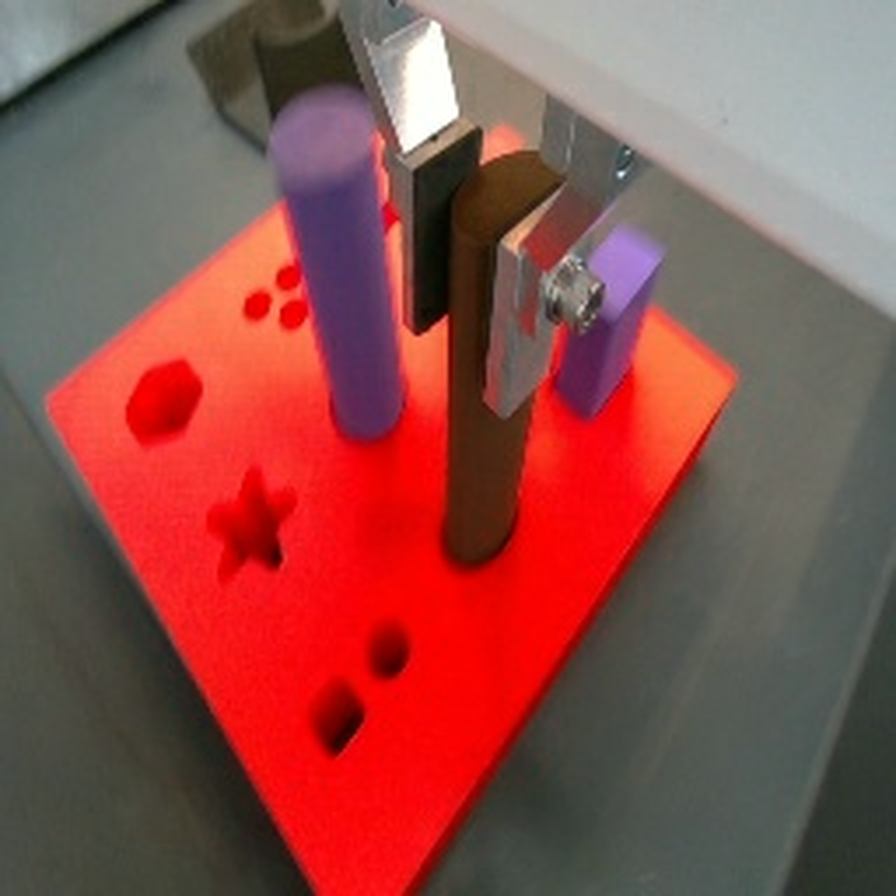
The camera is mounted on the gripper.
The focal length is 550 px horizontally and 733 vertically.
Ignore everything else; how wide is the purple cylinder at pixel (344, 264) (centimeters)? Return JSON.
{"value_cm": 2.9}
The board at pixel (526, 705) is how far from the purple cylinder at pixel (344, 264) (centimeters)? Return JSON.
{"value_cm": 12.9}
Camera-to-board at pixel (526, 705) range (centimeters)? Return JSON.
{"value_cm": 19.3}
